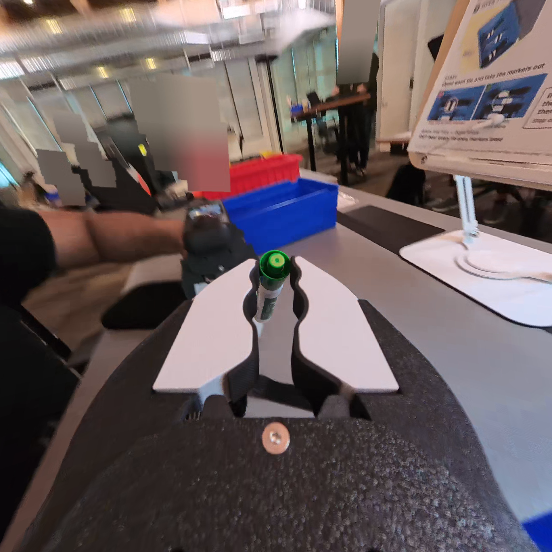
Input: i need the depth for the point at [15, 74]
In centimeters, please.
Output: 386.7 cm
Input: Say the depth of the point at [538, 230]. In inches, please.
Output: 63.4 in
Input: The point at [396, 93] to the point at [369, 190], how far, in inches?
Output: 117.0 in
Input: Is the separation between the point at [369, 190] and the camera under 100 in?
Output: nope
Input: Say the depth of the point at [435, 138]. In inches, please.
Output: 13.3 in
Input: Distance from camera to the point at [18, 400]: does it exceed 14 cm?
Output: yep
